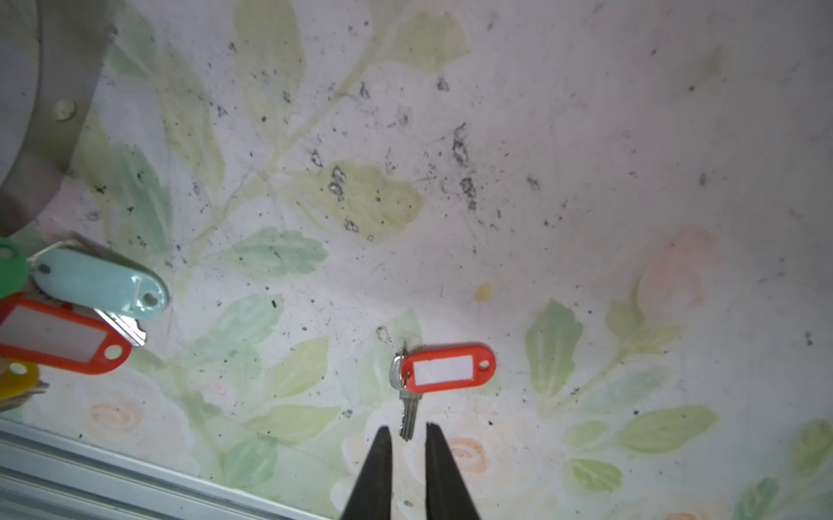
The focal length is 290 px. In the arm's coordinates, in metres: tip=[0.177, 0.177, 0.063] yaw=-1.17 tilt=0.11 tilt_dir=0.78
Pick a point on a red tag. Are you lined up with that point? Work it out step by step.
Red tag: pixel (446, 368)
Where the gripper would land: (408, 341)
Offset right in the picture: about 0.018 m
Offset up in the picture: about -0.013 m
Picture right, in the arm's axes = (cos(yaw), sin(yaw)) = (cos(-1.17), sin(-1.17)) = (0.390, -0.921)
Picture up, in the arm's axes = (-sin(yaw), cos(yaw)) = (0.921, 0.390)
Move = offset right * picture right + offset up * picture up = 0.018 * (0.390, -0.921) + (-0.013) * (0.921, 0.390) = (-0.005, -0.022) m
Goal = tip + move = (0.177, 0.177) + (-0.005, -0.022) = (0.172, 0.155) m
Distance to move = sqrt((-0.005)^2 + (-0.022)^2) = 0.023 m
Lined up (within 0.02 m)? 0.023 >= 0.02, so no
